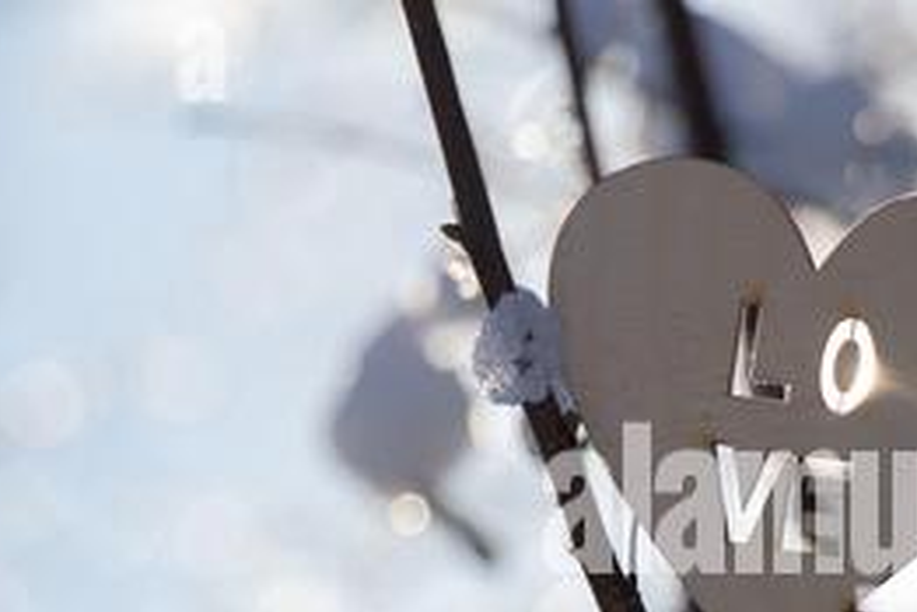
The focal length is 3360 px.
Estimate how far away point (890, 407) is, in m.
0.49
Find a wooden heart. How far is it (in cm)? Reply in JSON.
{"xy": [796, 379], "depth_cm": 49.4}
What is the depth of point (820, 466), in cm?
49.9
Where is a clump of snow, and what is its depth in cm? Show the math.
Location: (519, 351)
Edges: (516, 403), (523, 288)
Span in the image = sqrt((523 - 516)**2 + (403 - 288)**2) = 115 px
True span ~ 1.6 cm
Distance from the camera = focal length * true span / span in the image = 3360 * 1.6 / 115 = 46.7 cm
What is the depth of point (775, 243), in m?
0.49
